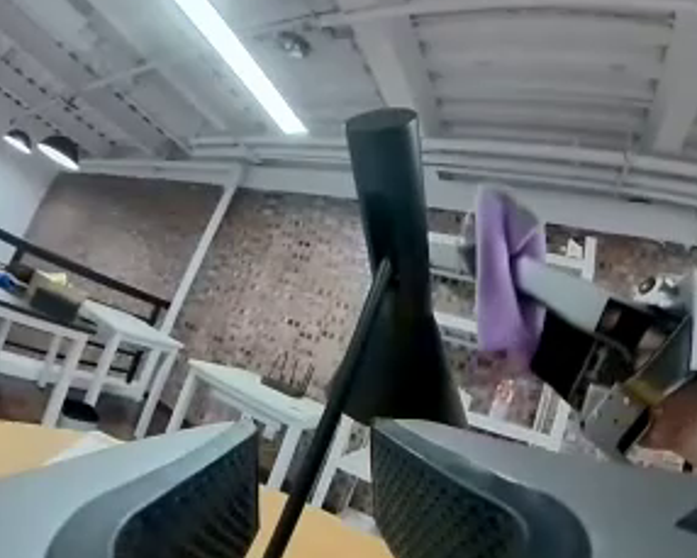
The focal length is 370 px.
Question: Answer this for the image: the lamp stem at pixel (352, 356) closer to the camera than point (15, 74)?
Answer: yes

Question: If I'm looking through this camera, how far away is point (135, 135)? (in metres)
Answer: 3.78 m from the camera.

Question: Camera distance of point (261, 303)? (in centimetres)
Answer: 302 cm, roughly.

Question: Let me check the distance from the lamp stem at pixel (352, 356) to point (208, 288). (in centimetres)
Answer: It's about 330 cm.

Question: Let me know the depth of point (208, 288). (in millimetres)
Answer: I'd estimate 3268 mm.

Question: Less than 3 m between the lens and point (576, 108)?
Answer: yes

